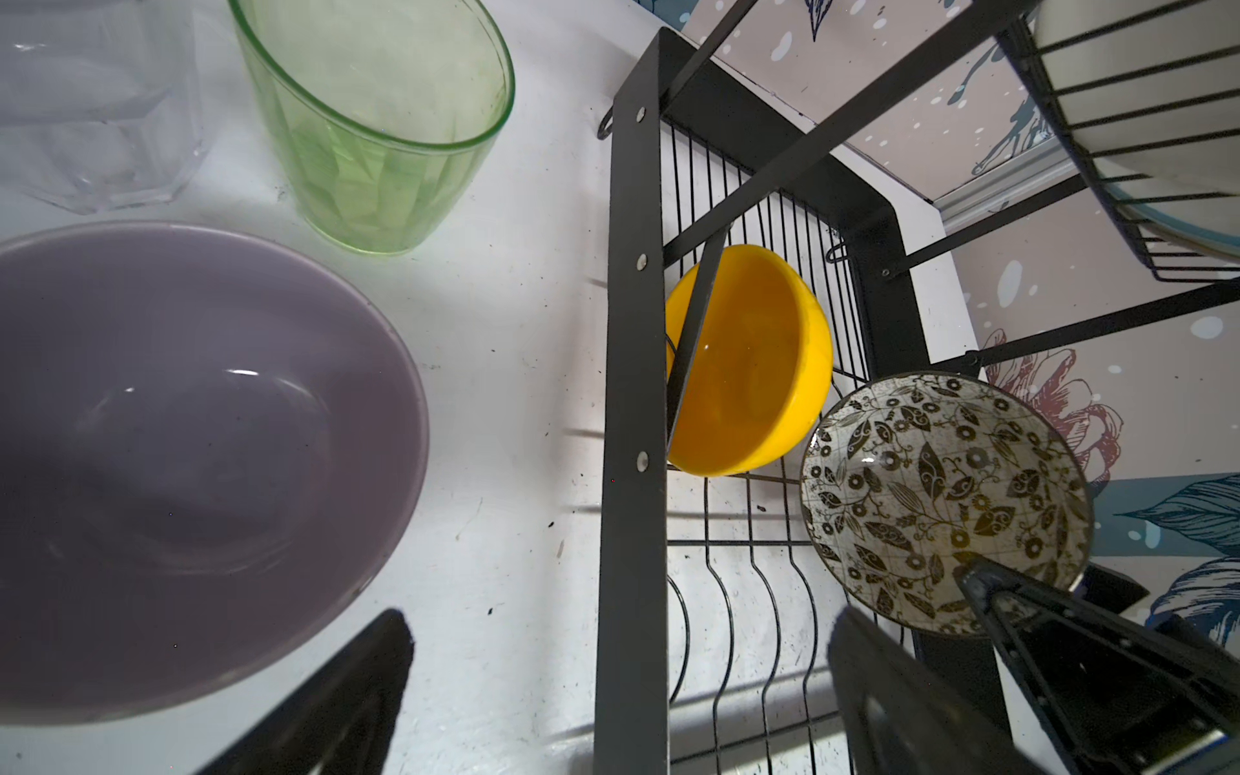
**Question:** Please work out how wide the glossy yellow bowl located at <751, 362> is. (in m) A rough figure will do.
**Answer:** 0.07 meters

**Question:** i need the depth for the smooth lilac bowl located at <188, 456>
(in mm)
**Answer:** 147 millimeters

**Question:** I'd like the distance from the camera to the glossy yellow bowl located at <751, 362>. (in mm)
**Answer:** 233 millimeters

